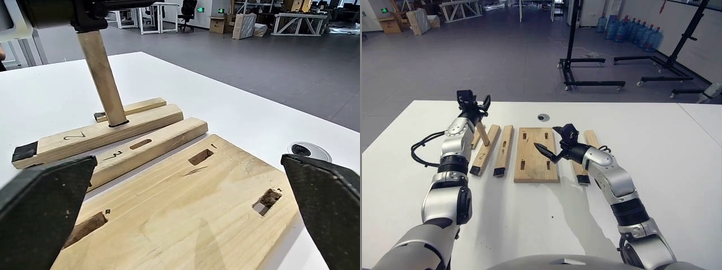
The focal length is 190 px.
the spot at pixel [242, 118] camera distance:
346 mm
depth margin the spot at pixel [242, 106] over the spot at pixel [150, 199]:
211 mm
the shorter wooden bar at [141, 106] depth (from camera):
372 mm
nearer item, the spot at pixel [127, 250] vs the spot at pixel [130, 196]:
the spot at pixel [127, 250]
